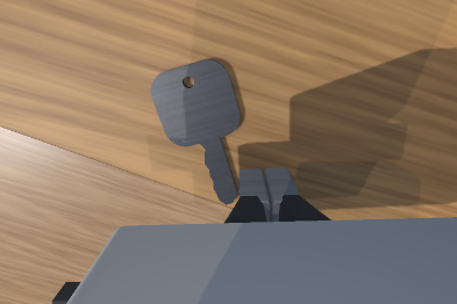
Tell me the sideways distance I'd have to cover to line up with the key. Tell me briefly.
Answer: Relative to the jaws, the side-to-side position of the key is 0.9 in left.
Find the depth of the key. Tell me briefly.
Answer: The camera sees the key at a depth of 4.1 in.
